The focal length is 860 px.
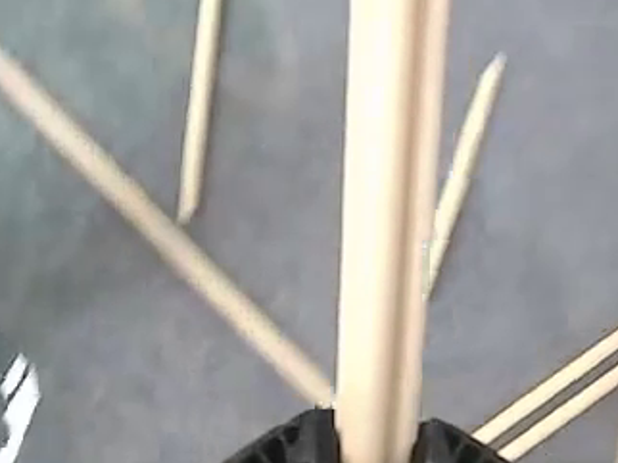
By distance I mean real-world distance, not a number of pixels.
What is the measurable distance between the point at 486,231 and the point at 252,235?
0.078 meters

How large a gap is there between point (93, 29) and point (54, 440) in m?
0.134

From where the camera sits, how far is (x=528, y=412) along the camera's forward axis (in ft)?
0.924

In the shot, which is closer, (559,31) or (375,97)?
(375,97)

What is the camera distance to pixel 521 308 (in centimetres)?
28.6

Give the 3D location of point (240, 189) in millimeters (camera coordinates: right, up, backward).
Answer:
(-22, 14, -296)

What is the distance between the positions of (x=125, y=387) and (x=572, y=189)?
0.163 metres

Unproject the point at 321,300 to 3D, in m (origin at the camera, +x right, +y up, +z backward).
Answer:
(0.004, -0.023, -0.291)

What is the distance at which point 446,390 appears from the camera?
28.4cm

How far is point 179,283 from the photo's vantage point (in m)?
0.294

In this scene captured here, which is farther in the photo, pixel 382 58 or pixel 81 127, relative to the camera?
pixel 81 127

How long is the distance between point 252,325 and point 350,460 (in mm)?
171

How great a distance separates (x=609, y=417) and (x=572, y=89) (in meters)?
0.114

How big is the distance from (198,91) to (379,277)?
196 millimetres

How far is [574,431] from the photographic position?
0.921ft

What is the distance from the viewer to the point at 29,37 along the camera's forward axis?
30.4 cm

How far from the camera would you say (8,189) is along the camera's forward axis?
30.0 cm

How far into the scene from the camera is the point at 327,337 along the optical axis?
0.289 m

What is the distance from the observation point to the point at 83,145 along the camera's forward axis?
0.983 feet

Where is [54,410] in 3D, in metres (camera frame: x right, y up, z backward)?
(-0.081, -0.058, -0.291)
